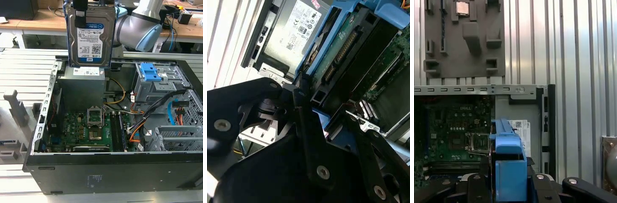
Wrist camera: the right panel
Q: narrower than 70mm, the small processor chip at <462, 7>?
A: Yes.
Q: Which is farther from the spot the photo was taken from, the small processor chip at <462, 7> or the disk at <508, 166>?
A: The small processor chip.
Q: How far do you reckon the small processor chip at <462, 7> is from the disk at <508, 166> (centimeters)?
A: 44.9cm.
